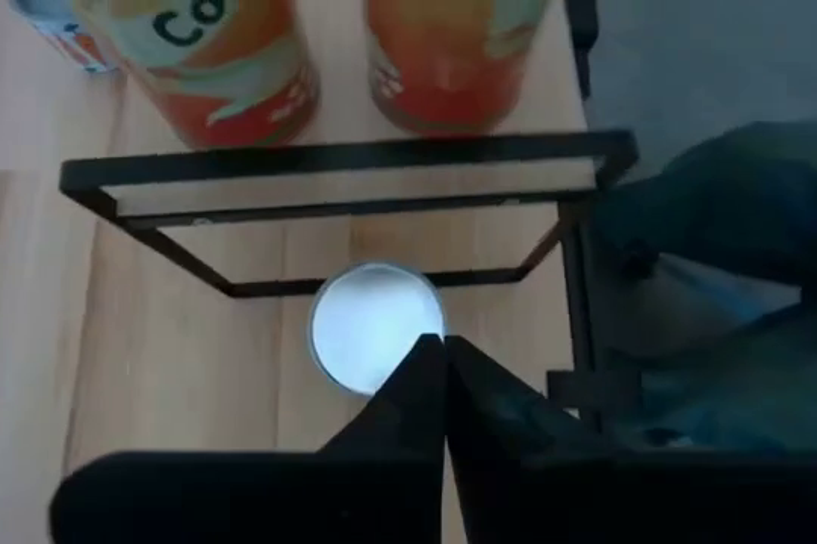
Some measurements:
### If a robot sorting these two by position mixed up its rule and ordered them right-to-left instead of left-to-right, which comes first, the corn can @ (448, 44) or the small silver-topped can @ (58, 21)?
the corn can

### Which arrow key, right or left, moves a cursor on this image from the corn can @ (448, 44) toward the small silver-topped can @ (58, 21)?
left

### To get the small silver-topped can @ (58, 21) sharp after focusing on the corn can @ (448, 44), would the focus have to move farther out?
yes

